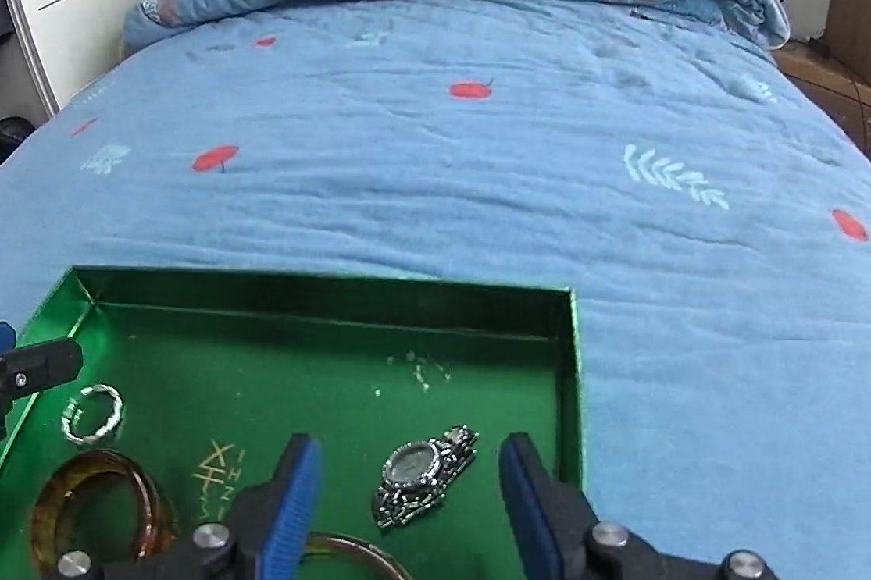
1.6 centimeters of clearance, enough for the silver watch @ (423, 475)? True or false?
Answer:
false
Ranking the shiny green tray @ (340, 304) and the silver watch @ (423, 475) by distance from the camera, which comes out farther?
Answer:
shiny green tray
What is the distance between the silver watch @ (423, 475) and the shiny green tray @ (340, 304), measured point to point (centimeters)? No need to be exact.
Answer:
10
